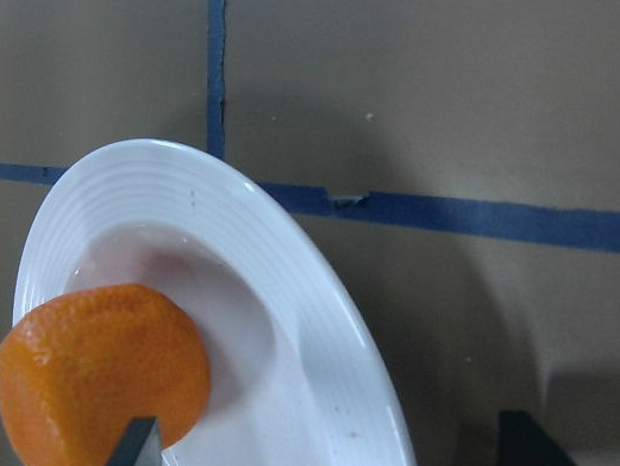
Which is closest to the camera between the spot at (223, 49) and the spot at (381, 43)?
spot at (381, 43)
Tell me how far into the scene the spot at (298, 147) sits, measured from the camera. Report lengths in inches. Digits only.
7.5
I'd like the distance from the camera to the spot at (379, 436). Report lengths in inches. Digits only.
5.6
